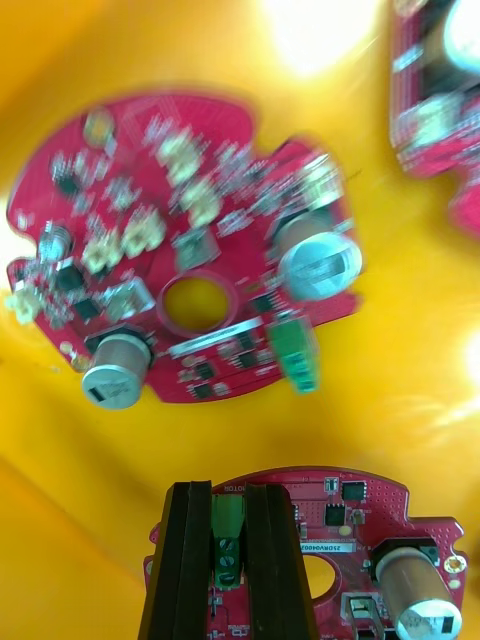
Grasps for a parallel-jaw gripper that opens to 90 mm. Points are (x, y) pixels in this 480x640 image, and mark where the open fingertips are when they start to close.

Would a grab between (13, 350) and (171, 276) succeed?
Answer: No

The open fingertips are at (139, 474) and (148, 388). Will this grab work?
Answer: No

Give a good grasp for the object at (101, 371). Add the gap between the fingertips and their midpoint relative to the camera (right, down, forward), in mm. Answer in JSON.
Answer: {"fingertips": [[55, 340], [183, 379]], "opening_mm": 39, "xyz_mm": [-32, 15, 116]}

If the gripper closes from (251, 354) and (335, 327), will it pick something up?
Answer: Yes

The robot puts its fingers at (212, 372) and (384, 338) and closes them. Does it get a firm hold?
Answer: Yes

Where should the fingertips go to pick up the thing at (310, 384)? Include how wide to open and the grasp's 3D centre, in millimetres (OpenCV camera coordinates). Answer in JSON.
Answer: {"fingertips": [[244, 365], [349, 330]], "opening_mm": 32, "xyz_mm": [19, 11, 115]}

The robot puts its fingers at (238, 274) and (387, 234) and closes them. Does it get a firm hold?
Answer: Yes

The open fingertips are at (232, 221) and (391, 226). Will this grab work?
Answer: Yes

